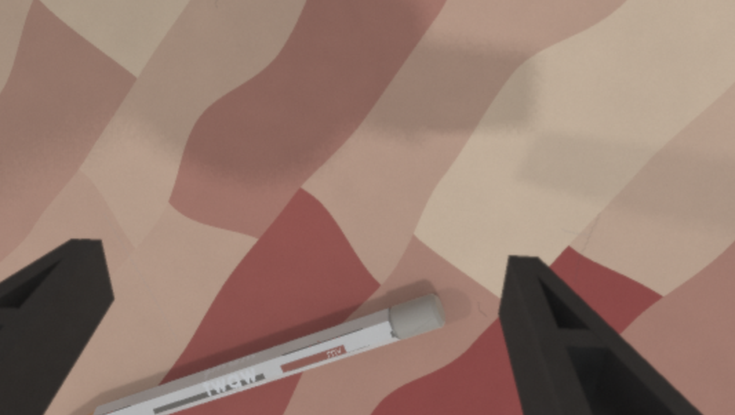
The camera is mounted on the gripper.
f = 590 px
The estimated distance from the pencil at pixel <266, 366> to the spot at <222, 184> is 2 in.
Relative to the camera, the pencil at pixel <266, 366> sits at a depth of 6 in.
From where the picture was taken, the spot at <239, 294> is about 7 in away.
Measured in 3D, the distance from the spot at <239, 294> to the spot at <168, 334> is 1 in.
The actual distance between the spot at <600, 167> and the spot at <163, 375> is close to 6 in.
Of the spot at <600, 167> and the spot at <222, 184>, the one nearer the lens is the spot at <600, 167>.
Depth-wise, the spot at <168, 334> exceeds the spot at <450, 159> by 1 in.
